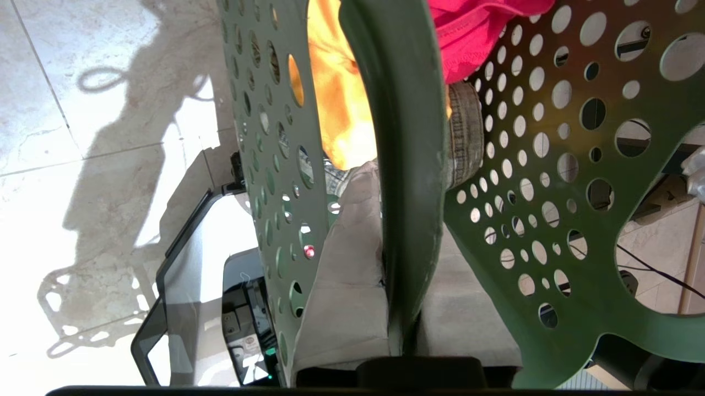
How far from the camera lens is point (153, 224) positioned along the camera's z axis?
0.73 meters

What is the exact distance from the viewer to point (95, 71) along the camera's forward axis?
62.0 cm

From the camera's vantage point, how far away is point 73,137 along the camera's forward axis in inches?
25.02

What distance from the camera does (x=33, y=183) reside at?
0.63m

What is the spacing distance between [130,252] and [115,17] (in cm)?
44.1

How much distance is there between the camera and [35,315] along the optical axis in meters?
0.69

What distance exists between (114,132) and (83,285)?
12.50 inches

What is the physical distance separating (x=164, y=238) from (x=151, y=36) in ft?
1.29

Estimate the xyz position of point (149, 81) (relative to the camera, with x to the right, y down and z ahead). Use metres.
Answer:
(-0.380, -0.231, 0.658)

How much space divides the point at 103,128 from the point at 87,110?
3.8cm

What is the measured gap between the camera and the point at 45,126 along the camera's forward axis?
2.017 feet

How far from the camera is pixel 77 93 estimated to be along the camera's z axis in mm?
620

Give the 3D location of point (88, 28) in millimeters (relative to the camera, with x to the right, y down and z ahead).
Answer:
(-451, -301, 598)

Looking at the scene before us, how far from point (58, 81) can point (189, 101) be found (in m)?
0.21

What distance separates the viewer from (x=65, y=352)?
0.72m

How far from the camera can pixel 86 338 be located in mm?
729

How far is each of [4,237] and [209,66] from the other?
48.4 cm

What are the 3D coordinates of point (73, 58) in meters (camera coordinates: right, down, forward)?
(-0.480, -0.252, 0.602)
